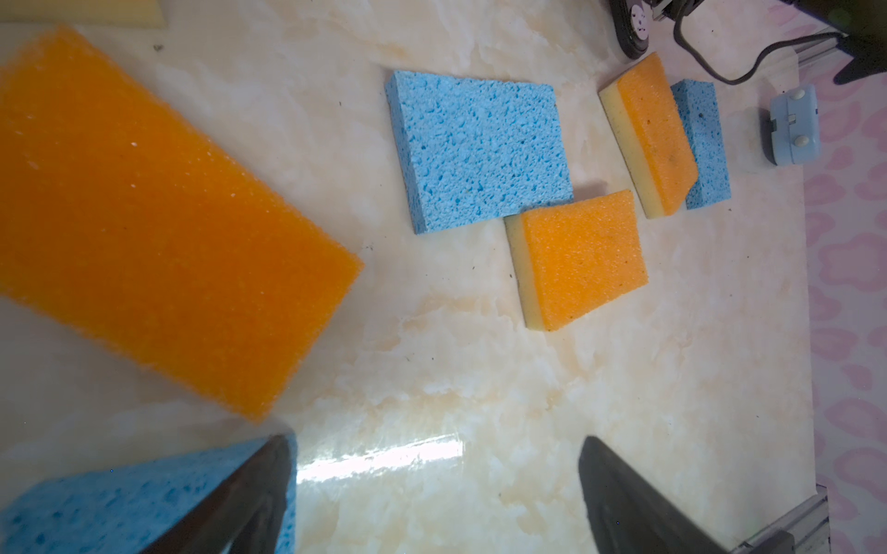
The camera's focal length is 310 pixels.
[request] If the items were numbered upward starting from the bottom of the picture, which of the orange sponge at 577,258 or the blue sponge at 482,154 gets the smaller number?
[reply] the orange sponge
[request] A gripper heading camera-left to come level with the orange sponge at 577,258 halts here. Which error is this, overshot or stopped short?
[reply] overshot
[request] Does a band rising from the image's bottom edge touch the orange sponge at 577,258 before it touches the blue sponge at 482,154?
[reply] yes
